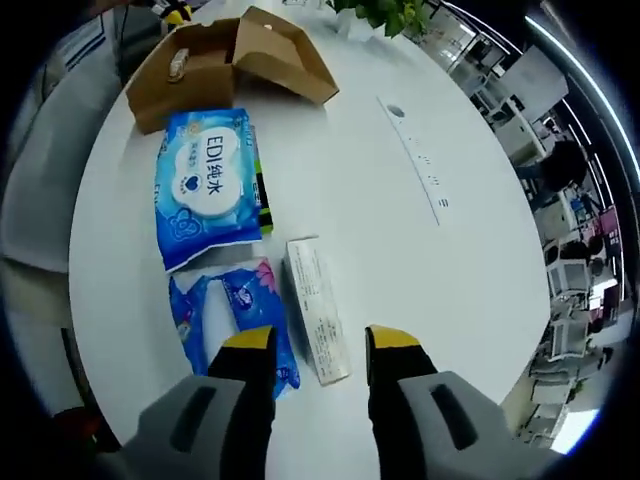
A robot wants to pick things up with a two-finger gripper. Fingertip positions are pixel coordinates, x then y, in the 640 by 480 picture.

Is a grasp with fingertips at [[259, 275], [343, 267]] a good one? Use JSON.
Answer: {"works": true}

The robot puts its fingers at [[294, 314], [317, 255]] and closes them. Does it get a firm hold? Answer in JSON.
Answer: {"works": false, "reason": "too_narrow"}

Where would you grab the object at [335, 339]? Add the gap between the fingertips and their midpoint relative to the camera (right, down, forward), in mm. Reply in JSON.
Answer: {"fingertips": [[283, 318], [339, 304]], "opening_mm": 51, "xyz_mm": [-8, 66, 175]}

